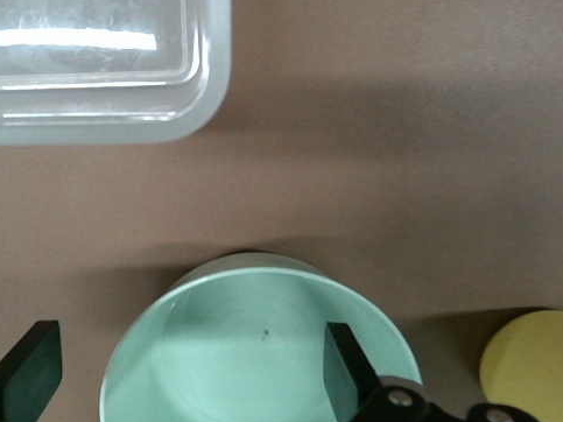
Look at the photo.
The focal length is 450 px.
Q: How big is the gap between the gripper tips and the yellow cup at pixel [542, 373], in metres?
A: approx. 0.133 metres
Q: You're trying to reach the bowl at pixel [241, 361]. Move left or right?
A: right
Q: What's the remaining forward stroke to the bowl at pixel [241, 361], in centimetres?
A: approx. 3.3 centimetres
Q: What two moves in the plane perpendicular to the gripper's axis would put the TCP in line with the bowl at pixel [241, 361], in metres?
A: 0.020 metres to the right, then 0.021 metres down
